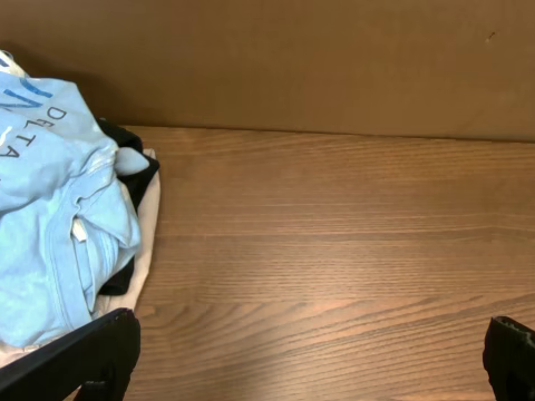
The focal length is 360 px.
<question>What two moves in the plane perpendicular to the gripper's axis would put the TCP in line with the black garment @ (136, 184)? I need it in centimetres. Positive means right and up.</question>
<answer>(-20.7, -9.5)</answer>
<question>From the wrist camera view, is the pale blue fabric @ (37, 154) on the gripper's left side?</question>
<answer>Yep</answer>
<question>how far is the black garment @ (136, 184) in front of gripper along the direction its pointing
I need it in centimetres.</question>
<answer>31.5</answer>
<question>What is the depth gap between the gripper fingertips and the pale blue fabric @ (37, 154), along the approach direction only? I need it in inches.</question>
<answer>8.1</answer>
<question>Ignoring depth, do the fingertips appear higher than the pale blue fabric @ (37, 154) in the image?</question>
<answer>Nope</answer>
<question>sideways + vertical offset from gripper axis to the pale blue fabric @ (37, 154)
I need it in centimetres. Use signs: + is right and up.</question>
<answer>(-22.3, -2.1)</answer>
